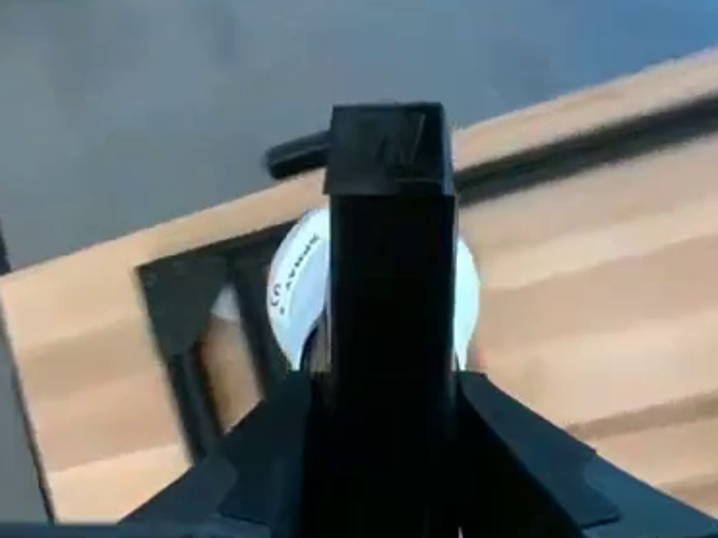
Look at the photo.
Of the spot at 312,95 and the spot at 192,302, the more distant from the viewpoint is the spot at 312,95.
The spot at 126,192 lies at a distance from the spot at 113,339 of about 954 mm.
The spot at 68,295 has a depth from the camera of 393 mm.
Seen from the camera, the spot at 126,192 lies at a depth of 1264 mm.
